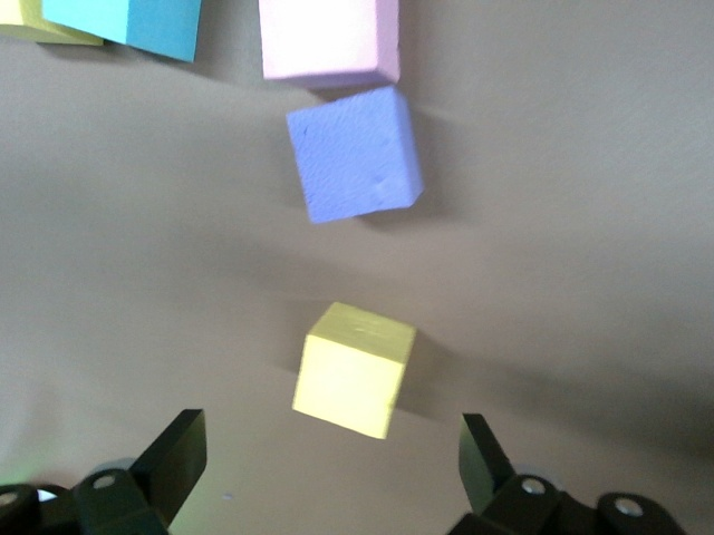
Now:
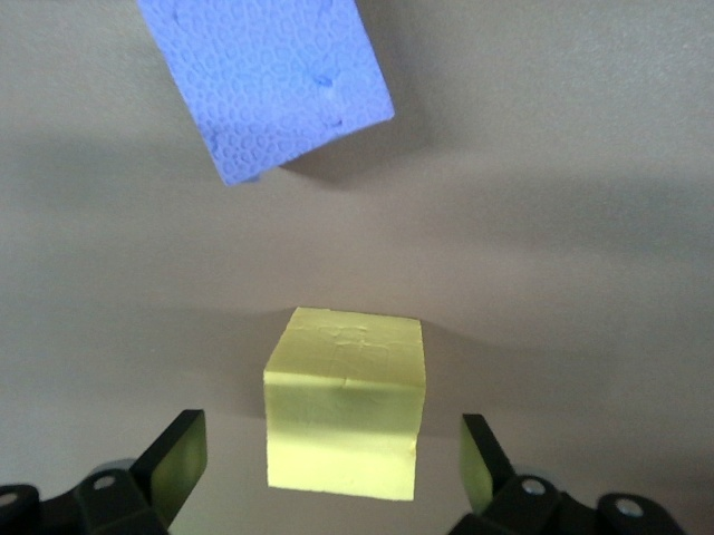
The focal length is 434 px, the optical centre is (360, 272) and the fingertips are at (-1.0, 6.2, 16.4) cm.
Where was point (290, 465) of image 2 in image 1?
[309, 397]
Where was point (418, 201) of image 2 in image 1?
[429, 247]
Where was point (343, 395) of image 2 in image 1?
[352, 359]
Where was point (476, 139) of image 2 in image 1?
[475, 213]
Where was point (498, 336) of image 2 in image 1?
[467, 349]
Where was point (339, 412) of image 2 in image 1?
[348, 370]
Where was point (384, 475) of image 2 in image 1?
[367, 418]
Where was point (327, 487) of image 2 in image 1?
[329, 418]
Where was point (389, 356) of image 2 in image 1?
[387, 343]
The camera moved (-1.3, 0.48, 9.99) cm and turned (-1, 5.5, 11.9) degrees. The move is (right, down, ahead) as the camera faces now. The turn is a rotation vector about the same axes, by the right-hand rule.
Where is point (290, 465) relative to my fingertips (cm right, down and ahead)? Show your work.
Same point in image 1: (309, 397)
Lens distortion: small
With the camera's turn undone = (309, 397) rotated by (1, -5.5, -11.9) degrees = (293, 403)
Disparity in y = 403 − 465 = -62 px
Pixels from centre = 403 − 272 = 131 px
Depth = (focal length × move down − pixels from centre × move ahead) ÷ disparity = (434 × 0.48 − 131 × 9.99) ÷ (-62) = (208.32 − 1308.69) ÷ (-62) = -1100.37 ÷ (-62) = 17.7 cm
Right of the camera = (x − centre x) × depth ÷ focal length = (290 − 360) × 17.7 ÷ 434 = -2.9 cm
Down from the camera = (y − centre y) × depth ÷ focal length = (465 − 272) × 17.7 ÷ 434 = 7.9 cm
From the fingertips = (right, down, depth) − fingertips = (-2.9, 7.9, 17.7) − (-1.0, 6.2, 16.4) = (-1.9, 1.7, 1.3) cm
Between the fingers? maybe
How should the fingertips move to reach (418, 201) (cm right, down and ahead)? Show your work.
Same point in image 1: (429, 247)
Lens distortion: small
With the camera's turn undone = (429, 247) rotated by (1, -5.5, -11.9) degrees = (380, 230)
Disparity in x = 380 − 418 = -38 px
Pixels from centre = 380 − 360 = 20 px
Depth = (focal length × move right − pixels from centre × move ahead) ÷ disparity = (434 × (-1.3) − 20 × 9.99) ÷ (-38) = (-564.2 − 199.8) ÷ (-38) = -764 ÷ (-38) = 20.1 cm
Right of the camera = (x − centre x) × depth ÷ focal length = (418 − 360) × 20.1 ÷ 434 = 2.7 cm
Down from the camera = (y − centre y) × depth ÷ focal length = (201 − 272) × 20.1 ÷ 434 = -3.3 cm
From the fingertips = (right, down, depth) − fingertips = (2.7, -3.3, 20.1) − (-1.0, 6.2, 16.4) = (3.7, -9.5, 3.7) cm
Between the fingers? no
